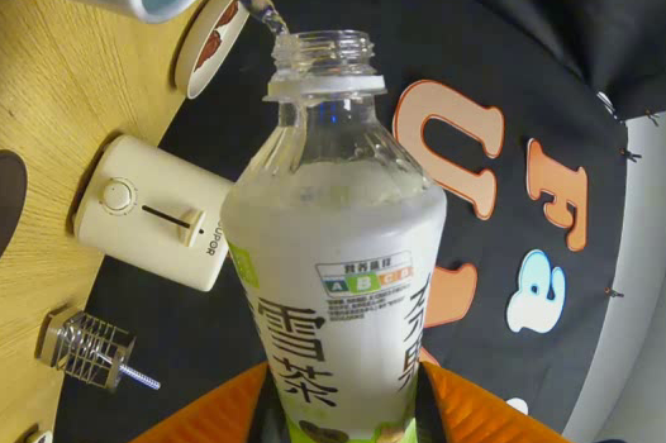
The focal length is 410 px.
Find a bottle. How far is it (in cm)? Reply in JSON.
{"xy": [337, 205], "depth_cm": 8.0}
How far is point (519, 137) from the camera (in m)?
0.91
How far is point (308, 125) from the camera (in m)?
0.09
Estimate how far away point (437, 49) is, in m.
0.83
